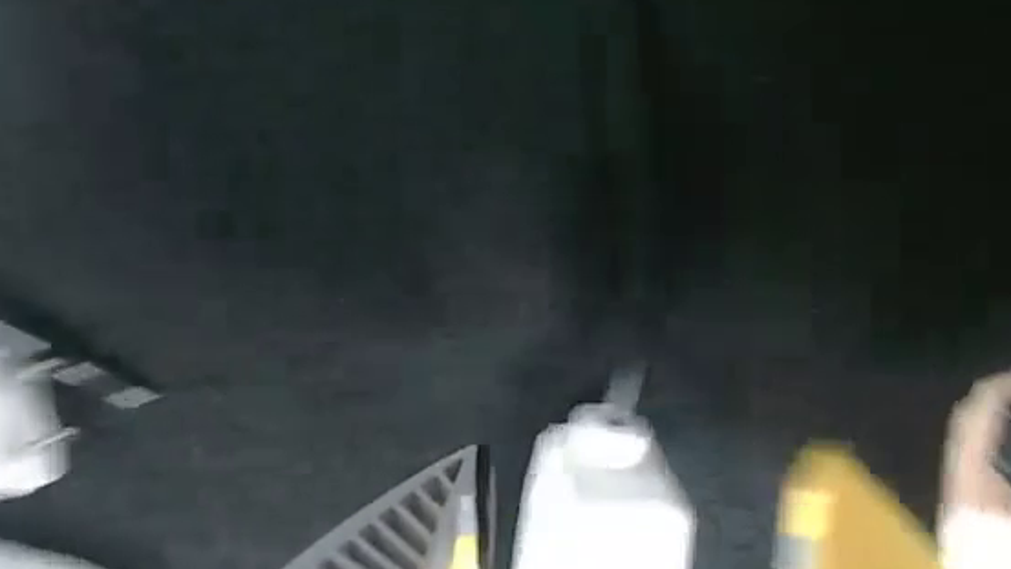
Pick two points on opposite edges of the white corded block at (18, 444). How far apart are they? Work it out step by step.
True size ≈ 2.5 cm
Edge pixels: (18, 363), (18, 494)
Size in the image = 494 − 363 = 131 px
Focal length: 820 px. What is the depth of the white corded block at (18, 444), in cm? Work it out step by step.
Depth = focal length × true size ÷ size in the image = 820 × 2.5 ÷ 131 = 15.6 cm
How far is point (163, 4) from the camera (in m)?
0.129
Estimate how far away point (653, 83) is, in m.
0.128
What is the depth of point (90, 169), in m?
0.142
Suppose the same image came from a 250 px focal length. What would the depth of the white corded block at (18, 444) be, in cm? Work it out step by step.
Depth = focal length × true size ÷ size in the image = 250 × 2.5 ÷ 131 = 4.8 cm
